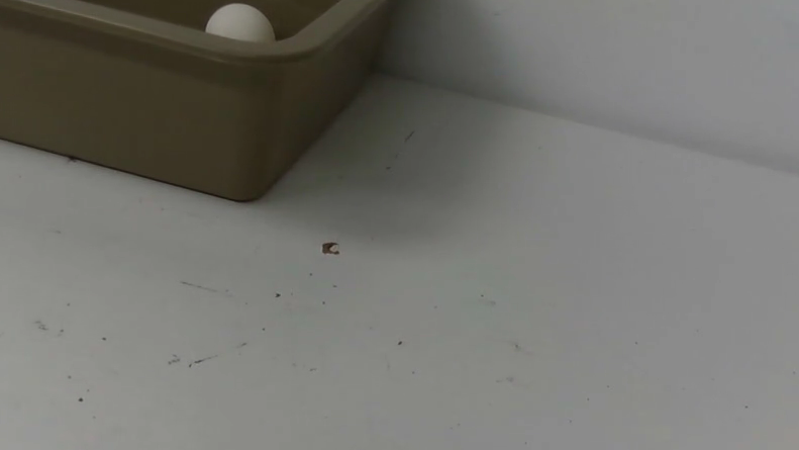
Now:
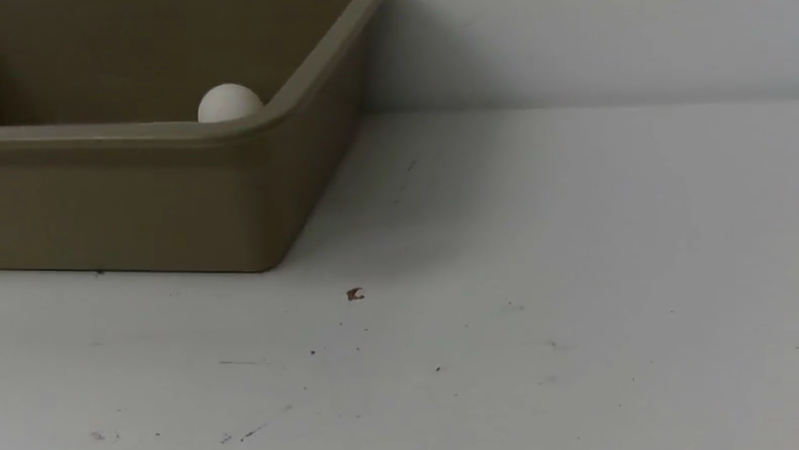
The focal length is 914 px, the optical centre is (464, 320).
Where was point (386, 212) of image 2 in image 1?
[376, 175]
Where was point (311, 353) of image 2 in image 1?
[275, 296]
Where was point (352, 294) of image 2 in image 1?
[327, 247]
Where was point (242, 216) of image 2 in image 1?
[237, 142]
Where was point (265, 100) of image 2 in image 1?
[281, 32]
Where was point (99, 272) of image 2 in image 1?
[71, 159]
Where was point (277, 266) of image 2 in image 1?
[257, 200]
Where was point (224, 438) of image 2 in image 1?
[171, 359]
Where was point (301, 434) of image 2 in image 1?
[250, 374]
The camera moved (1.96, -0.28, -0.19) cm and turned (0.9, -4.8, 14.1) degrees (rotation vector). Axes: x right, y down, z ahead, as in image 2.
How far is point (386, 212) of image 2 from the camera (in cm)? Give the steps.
In image 1: (376, 175)
Lens distortion: small
With the camera's turn undone = (376, 175) rotated by (-0.9, 4.8, -14.1) degrees = (422, 207)
Disparity in x = 422 - 386 = 36 px
Pixels from centre = 422 - 464 = -42 px
Depth = (focal length * move right - pixels from centre * move ahead) / disparity = (914 * 1.96 - (-42) * (-0.19)) / 36 = (1791.44 - 7.98) / 36 = 1783.46 / 36 = 49.5 cm
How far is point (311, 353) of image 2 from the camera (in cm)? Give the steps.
In image 1: (275, 296)
Lens distortion: small
With the camera's turn undone = (275, 296) rotated by (-0.9, 4.8, -14.1) degrees = (355, 347)
Disparity in x = 355 - 311 = 44 px
Pixels from centre = 355 - 464 = -109 px
Depth = (focal length * move right - pixels from centre * move ahead) / disparity = (914 * 1.96 - (-109) * (-0.19)) / 44 = (1791.44 - 20.71) / 44 = 1770.73 / 44 = 40.2 cm
